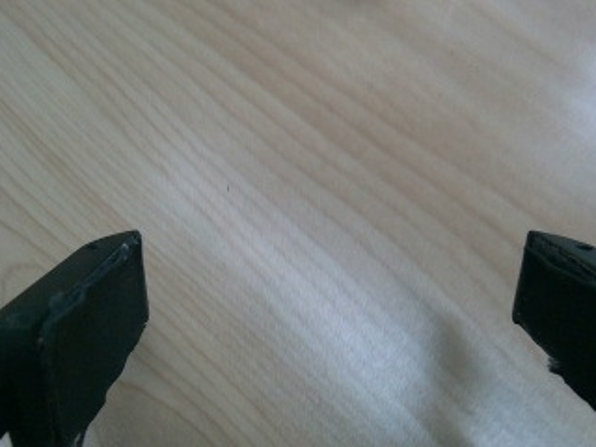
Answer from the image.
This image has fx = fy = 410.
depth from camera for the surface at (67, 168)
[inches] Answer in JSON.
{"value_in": 5.8}
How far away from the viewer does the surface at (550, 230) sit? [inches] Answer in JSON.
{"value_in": 5.3}
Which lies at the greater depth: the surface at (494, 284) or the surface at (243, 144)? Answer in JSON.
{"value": "surface at (243, 144)"}
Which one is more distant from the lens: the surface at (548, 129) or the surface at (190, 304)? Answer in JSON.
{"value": "surface at (548, 129)"}
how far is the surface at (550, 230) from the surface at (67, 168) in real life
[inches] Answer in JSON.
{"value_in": 6.7}
